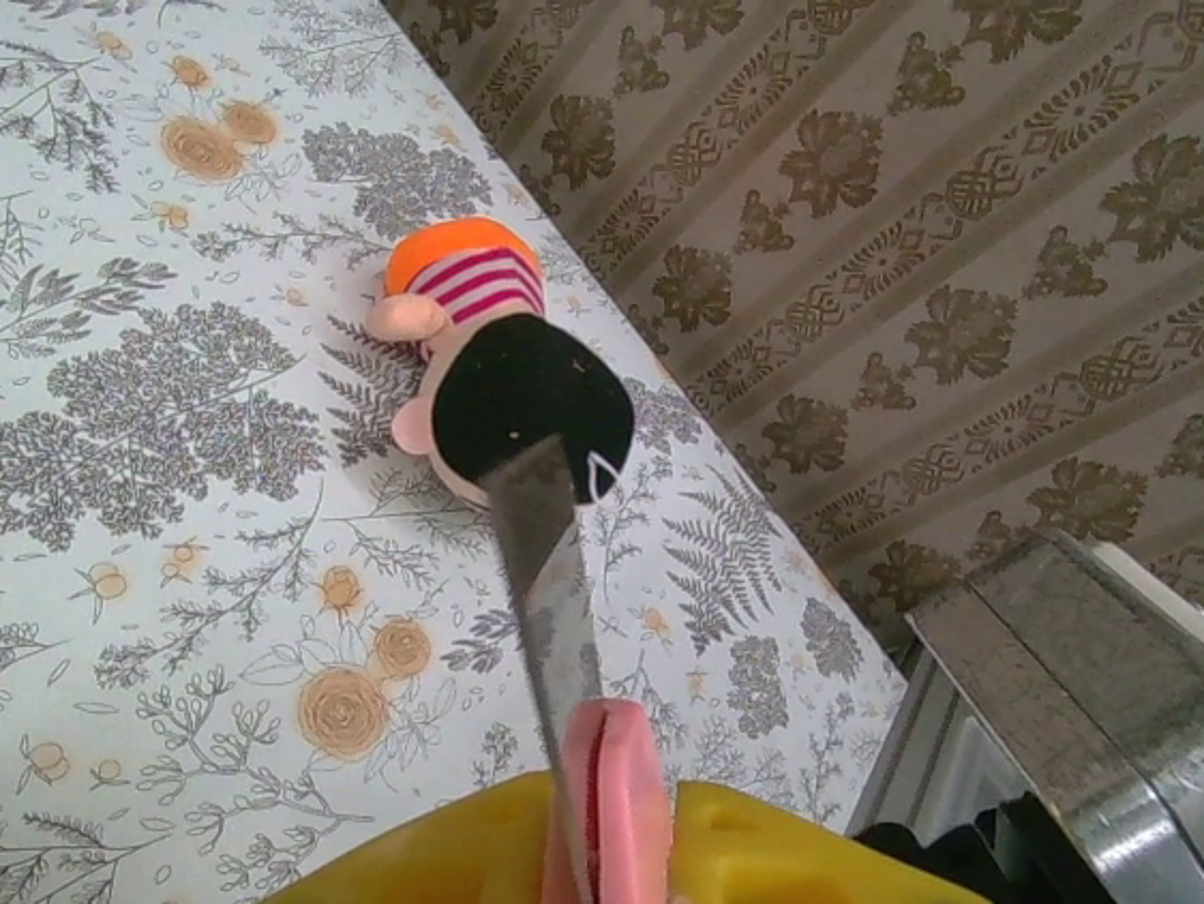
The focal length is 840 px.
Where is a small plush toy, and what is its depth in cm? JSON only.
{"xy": [510, 384], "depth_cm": 38.2}
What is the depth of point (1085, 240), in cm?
48.7
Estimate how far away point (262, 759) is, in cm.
32.9
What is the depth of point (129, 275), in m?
0.384
